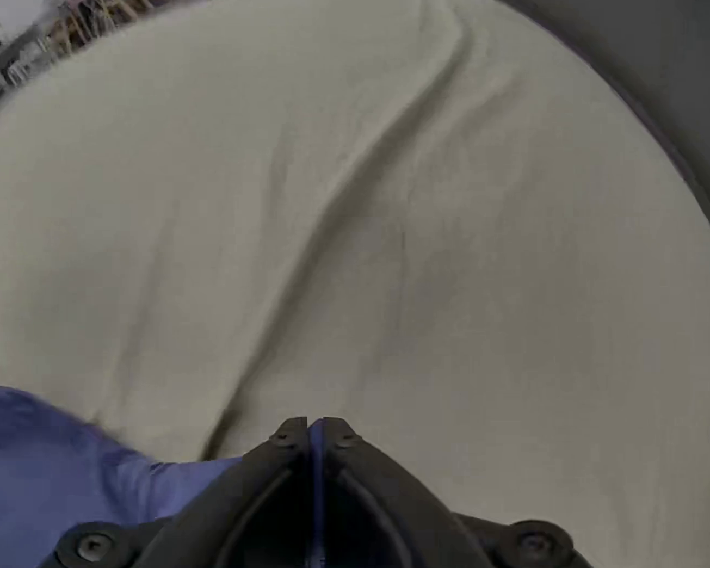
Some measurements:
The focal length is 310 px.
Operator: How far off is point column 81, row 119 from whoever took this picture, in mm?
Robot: About 375mm.
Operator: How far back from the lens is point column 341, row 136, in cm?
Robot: About 31.3cm.
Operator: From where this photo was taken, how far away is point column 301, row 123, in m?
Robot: About 0.315m.
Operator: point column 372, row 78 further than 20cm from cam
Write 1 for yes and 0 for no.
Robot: 1
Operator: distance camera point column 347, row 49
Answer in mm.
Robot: About 404mm.
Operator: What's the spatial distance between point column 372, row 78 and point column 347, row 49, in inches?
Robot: About 4.6in.
